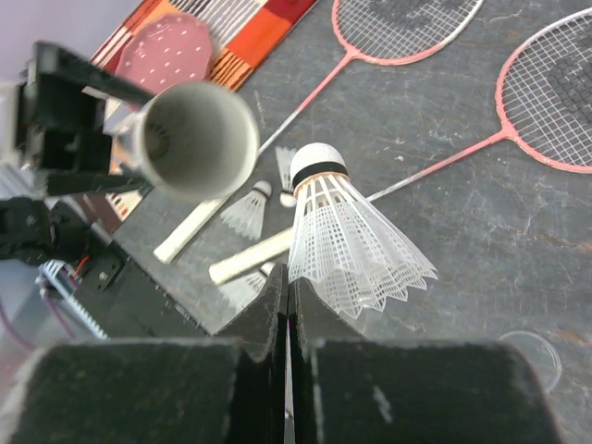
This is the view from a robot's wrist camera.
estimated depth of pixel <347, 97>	52.0 cm.
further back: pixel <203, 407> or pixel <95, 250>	Pixel <95, 250>.
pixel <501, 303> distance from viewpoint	40.8 cm.
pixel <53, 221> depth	56.4 cm.
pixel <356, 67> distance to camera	52.5 cm.
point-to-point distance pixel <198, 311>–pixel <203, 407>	52.4 cm.
